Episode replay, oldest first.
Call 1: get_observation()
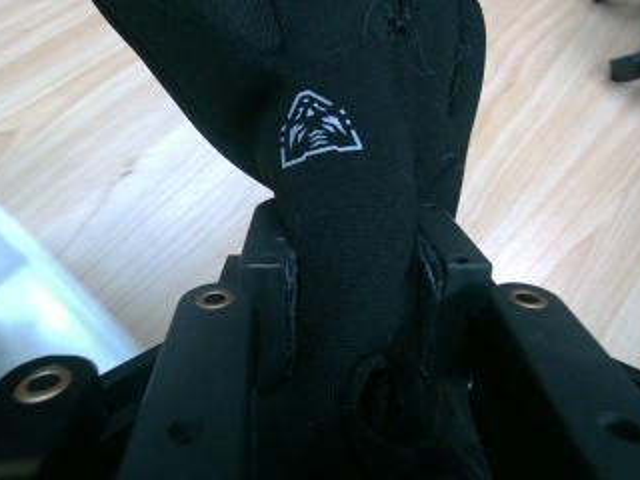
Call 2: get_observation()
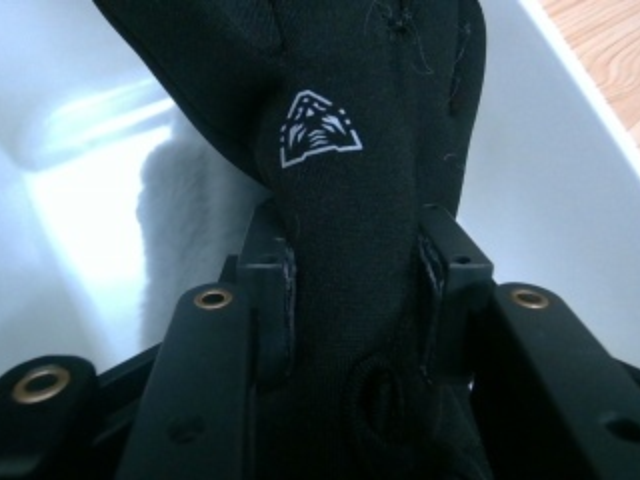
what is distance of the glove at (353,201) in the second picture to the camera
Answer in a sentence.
I'd say 8.9 cm.

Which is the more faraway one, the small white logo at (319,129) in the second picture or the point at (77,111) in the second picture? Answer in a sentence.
That would be the point at (77,111) in the second picture.

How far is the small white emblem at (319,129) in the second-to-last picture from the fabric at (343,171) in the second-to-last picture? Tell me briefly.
Looks like 1.1 cm.

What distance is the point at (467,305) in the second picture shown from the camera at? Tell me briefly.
Estimated at 8.3 cm.

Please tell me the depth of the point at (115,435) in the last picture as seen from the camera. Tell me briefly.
Around 6.4 cm.

